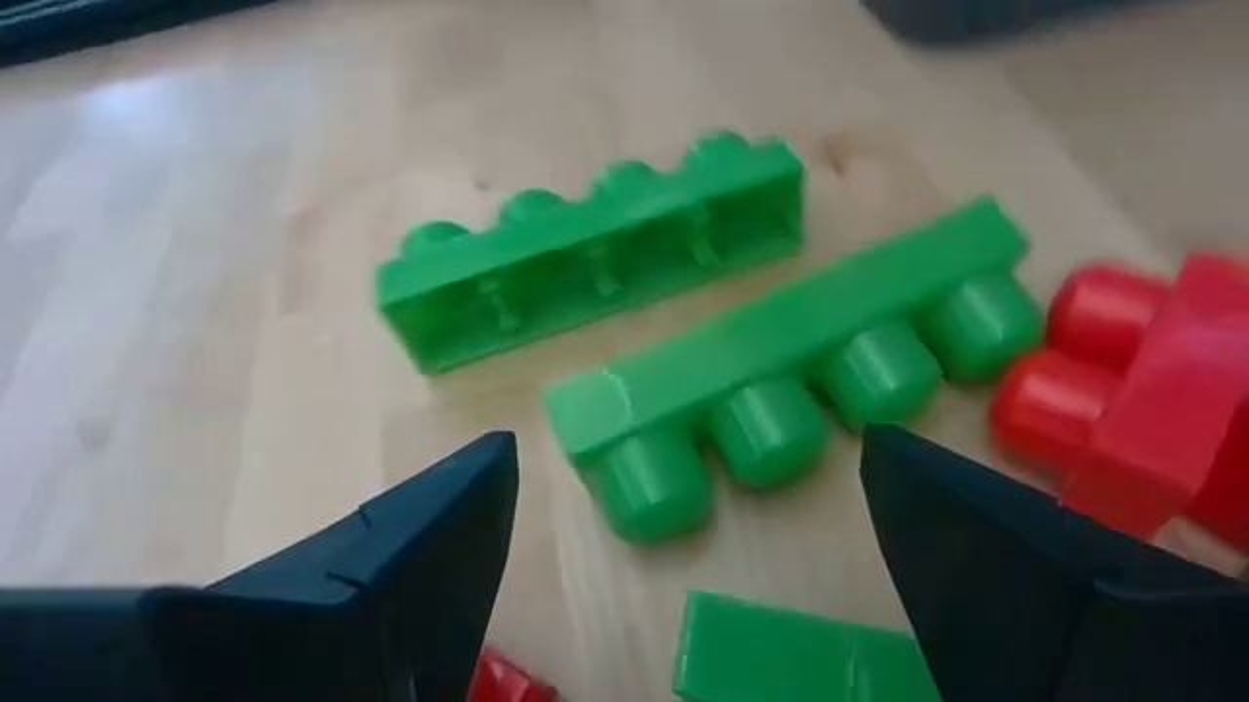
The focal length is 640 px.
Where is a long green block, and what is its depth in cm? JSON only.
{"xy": [574, 260], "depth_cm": 18.2}
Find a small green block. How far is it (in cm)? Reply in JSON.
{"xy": [762, 654], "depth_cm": 11.4}
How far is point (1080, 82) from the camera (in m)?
0.226
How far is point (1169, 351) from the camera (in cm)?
13.4
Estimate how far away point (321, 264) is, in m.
0.232
